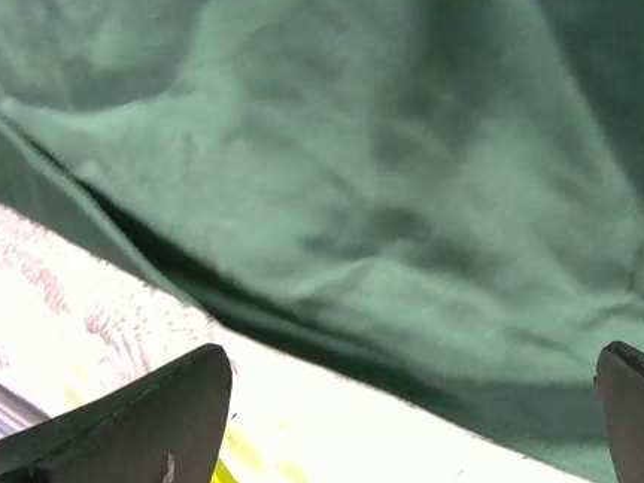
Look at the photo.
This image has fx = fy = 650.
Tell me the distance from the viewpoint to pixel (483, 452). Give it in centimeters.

Approximately 23 cm

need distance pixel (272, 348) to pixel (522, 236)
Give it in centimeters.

Approximately 15 cm

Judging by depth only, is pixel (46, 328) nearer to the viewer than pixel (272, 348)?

No

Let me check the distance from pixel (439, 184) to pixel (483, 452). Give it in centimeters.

Approximately 11 cm

